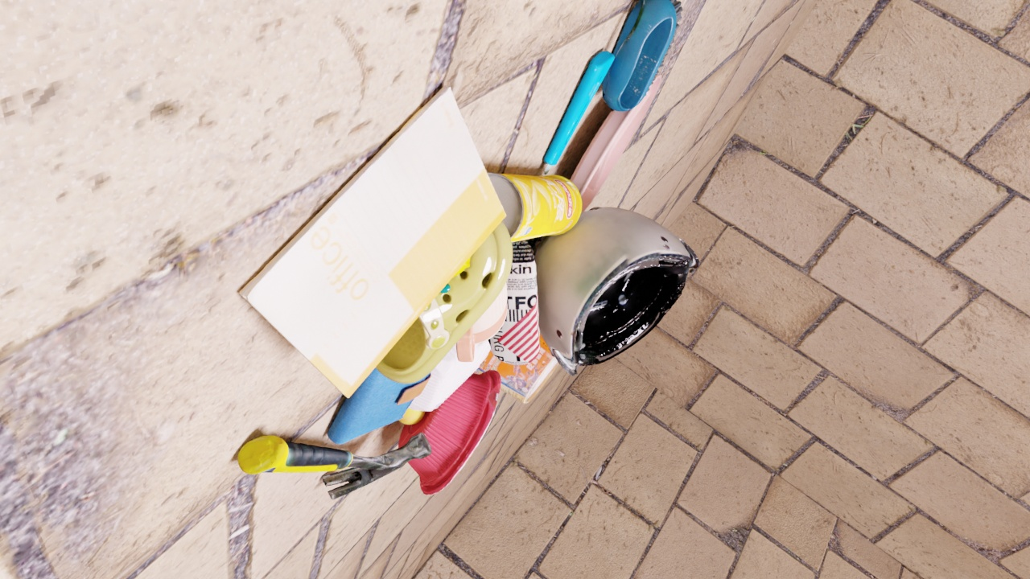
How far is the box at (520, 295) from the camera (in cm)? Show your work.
Edge pixels: (513, 242), (519, 364)
Real size ≈ 14.6 cm
Apparent size = √((519 - 513)² + (364 - 242)²) = 122 px
Focal length ≈ 740 px
Depth = focal length × real size / apparent size = 740 × 14.6 / 122 = 88.6 cm
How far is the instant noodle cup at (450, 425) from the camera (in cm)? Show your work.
Edge pixels: (399, 446), (497, 372)
Real size ≈ 16.7 cm
Apparent size = √((497 - 399)² + (446 - 372)²) = 123 px
Depth = focal length × real size / apparent size = 740 × 16.7 / 123 = 100.5 cm
